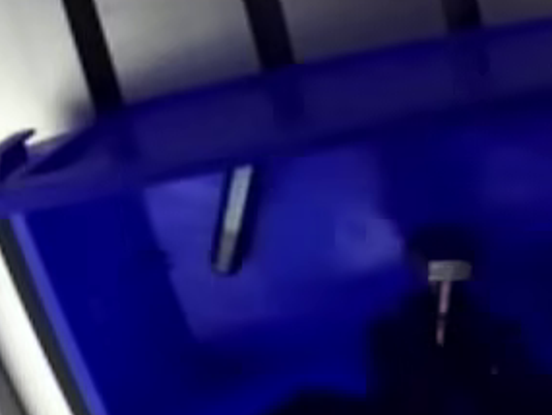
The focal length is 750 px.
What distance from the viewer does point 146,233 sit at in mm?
213

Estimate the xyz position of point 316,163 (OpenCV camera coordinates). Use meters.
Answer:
(0.011, -0.012, 0.201)

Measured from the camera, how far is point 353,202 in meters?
0.204

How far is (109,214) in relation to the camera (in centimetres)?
20.3

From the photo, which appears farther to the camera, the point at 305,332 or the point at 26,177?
the point at 305,332

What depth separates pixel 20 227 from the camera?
0.186 m

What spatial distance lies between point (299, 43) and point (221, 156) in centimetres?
7.6

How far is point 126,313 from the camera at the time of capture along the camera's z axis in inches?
8.17

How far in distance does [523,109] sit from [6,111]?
15.5 centimetres

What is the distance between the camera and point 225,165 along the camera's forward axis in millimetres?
126

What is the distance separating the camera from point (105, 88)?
0.209m

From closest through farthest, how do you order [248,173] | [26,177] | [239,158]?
[239,158] < [26,177] < [248,173]

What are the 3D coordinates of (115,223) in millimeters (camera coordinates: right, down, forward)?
(-45, 4, 205)

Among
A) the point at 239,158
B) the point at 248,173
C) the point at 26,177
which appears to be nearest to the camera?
the point at 239,158

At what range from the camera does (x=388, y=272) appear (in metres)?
0.210

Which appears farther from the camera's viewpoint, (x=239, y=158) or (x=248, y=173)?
(x=248, y=173)

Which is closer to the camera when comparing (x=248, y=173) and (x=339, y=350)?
(x=248, y=173)

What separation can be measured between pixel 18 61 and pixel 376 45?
0.335 ft

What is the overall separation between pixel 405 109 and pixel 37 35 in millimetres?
124

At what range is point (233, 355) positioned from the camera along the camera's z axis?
0.227 metres

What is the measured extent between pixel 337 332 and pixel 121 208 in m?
0.073

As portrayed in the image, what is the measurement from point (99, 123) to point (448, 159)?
0.092 meters

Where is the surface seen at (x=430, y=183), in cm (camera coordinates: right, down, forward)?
(4.2, -0.7, 19.8)
